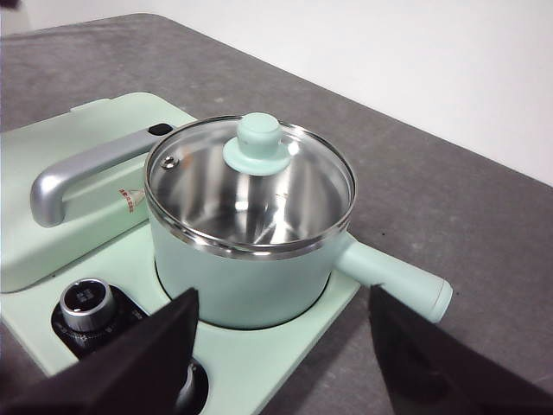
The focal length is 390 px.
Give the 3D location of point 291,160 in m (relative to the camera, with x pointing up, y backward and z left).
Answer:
(0.036, -0.306, -0.006)

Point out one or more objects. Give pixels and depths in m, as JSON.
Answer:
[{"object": "steamer", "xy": [251, 276], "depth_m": 0.252}]

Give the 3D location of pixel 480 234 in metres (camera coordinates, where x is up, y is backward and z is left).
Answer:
(-0.037, -0.506, -0.255)

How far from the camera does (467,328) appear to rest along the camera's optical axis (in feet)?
1.292

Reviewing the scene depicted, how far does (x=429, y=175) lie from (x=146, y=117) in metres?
0.411

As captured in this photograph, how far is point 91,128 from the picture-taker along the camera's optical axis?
40.7 centimetres

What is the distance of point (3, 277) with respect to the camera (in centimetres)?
28.0

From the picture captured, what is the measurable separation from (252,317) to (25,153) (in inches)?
10.26

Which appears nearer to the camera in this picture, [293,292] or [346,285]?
[293,292]

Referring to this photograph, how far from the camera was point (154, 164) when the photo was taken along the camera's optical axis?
11.54 inches

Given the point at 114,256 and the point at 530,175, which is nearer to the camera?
the point at 114,256

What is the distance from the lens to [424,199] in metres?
0.549

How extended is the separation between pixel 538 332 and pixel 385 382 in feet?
1.259

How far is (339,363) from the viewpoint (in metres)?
0.348

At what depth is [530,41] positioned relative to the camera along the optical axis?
55.8cm

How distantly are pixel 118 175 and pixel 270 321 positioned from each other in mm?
185

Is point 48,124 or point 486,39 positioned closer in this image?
point 48,124

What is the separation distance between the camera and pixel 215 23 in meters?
0.905
